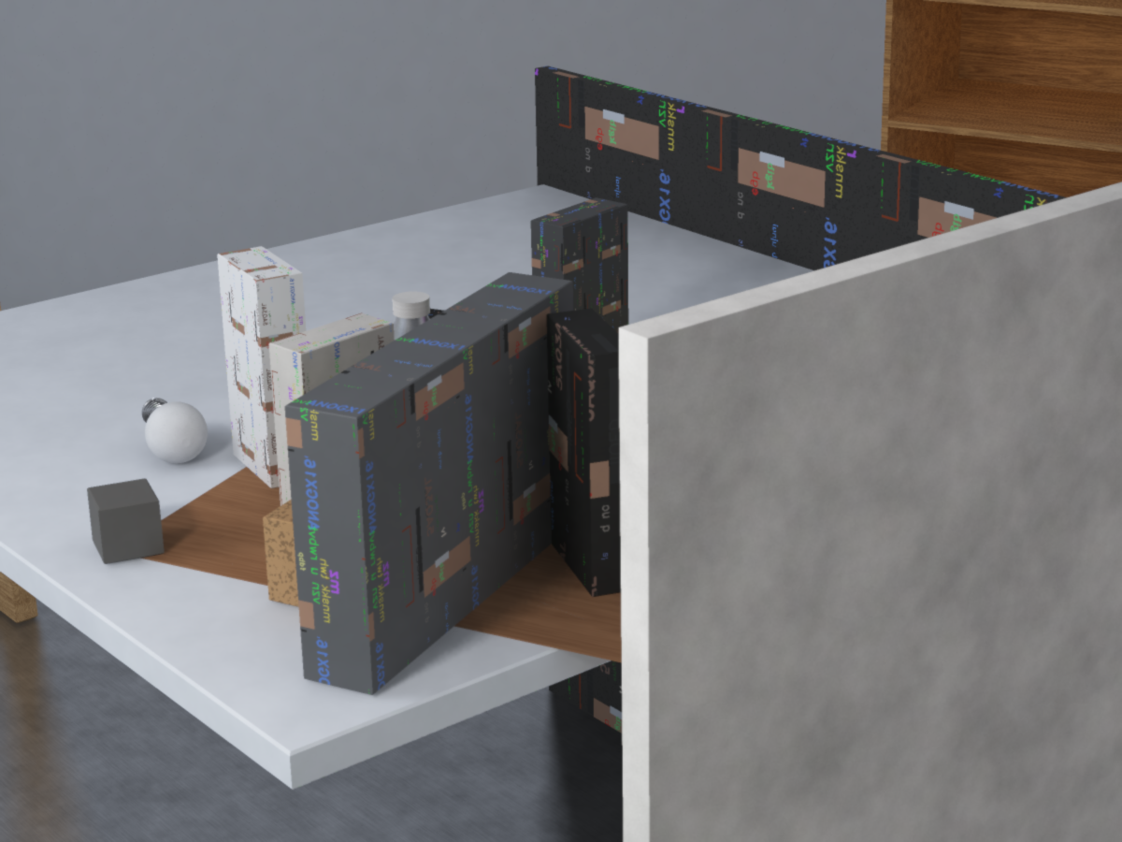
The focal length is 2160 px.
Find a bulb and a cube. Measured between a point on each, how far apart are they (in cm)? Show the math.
Bulb: pixel (174, 429), depth: about 180.9 cm
Cube: pixel (125, 520), depth: about 164.5 cm
Offset in the image plane: about 6.9 cm
Depth offset = 180.9 - 164.5 = 16.4 cm
Straight-line distance = sqrt(offset in the image plane^2 + depth offset^2) = sqrt(6.9^2 + 16.4^2) = 17.8 cm
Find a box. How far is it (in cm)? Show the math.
Position in the image: (249, 330)
Edges: (258, 247), (277, 487)
Apparent size = sqrt((277 - 258)^2 + (487 - 247)^2) = 241 px
Actual size: about 19.8 cm
Depth = focal length * actual size / apparent size = 2160 * 19.8 / 241 = 177.5 cm
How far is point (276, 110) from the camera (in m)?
4.414
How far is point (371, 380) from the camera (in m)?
1.441
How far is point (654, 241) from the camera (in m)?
2.410
